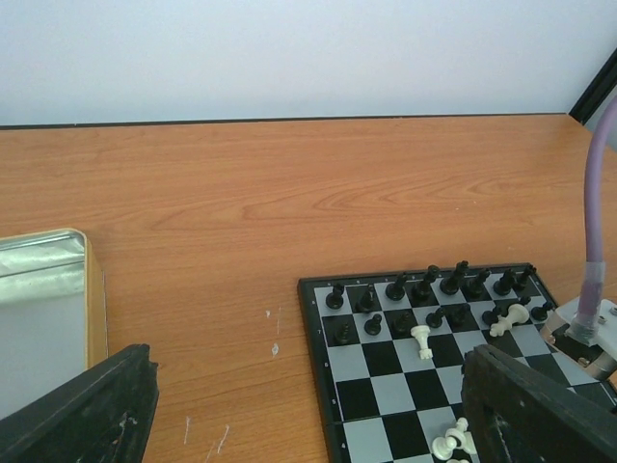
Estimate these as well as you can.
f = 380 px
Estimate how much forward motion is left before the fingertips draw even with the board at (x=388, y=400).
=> 15.7 cm more.
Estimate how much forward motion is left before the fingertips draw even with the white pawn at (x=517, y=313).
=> 23.8 cm more.
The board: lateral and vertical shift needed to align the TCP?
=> It needs 6.7 cm to the right and 19.0 cm down.
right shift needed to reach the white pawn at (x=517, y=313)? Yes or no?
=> yes
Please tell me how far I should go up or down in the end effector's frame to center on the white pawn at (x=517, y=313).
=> In the gripper's own frame, the vertical correction needed to align with the white pawn at (x=517, y=313) is 15.9 cm down.
